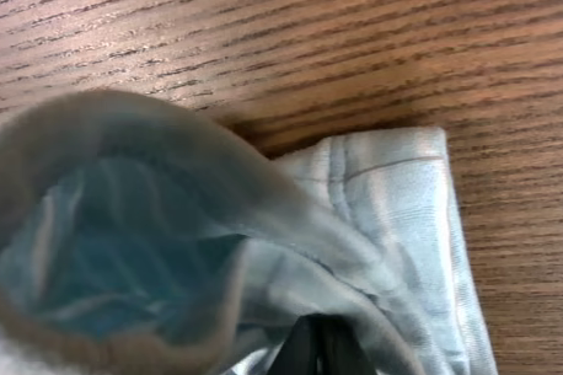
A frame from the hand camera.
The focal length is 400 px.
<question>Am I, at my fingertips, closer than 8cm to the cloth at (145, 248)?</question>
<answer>Yes</answer>
